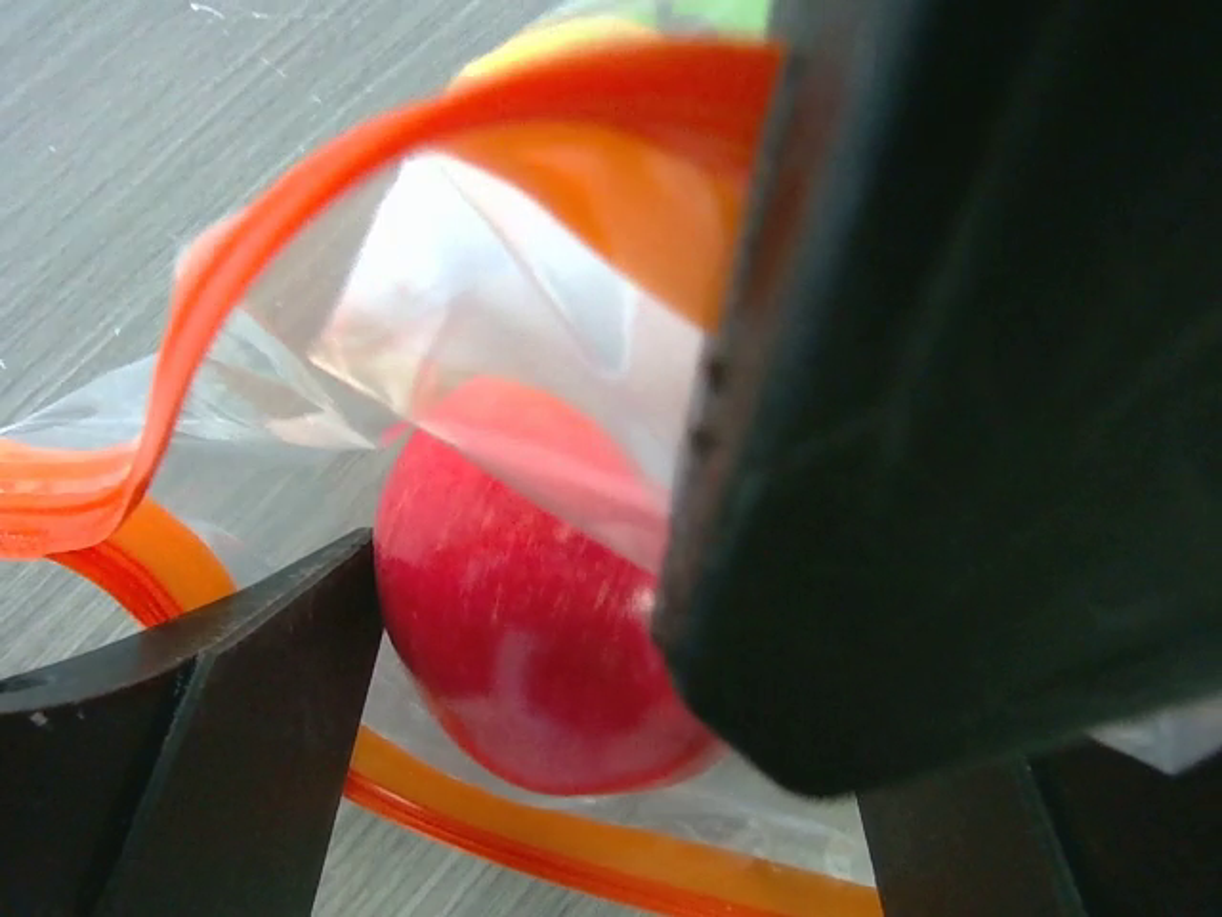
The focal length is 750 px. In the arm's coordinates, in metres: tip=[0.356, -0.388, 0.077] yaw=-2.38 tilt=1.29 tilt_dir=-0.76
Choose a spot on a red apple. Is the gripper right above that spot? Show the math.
Red apple: at (516, 616)
Spot straight below the gripper: (631, 605)
Gap right in the image ≈ -0.007 m
Gap up in the image ≈ -0.021 m
Image right, in the arm's axes = (cos(yaw), sin(yaw)) = (cos(-2.38), sin(-2.38)) = (-0.724, -0.690)
Image up, in the arm's axes = (-sin(yaw), cos(yaw)) = (0.690, -0.724)
Move = gap right × image right + gap up × image up = -0.007 × (-0.724, -0.690) + (-0.021) × (0.690, -0.724) = (-0.009, 0.020) m
Goal = tip + move = (0.356, -0.388) + (-0.009, 0.020) = (0.347, -0.368) m
Distance to move = √((-0.009)² + 0.020²) = 0.022 m
Lined up (within 0.02 m)? 0.022 ≥ 0.02, so no
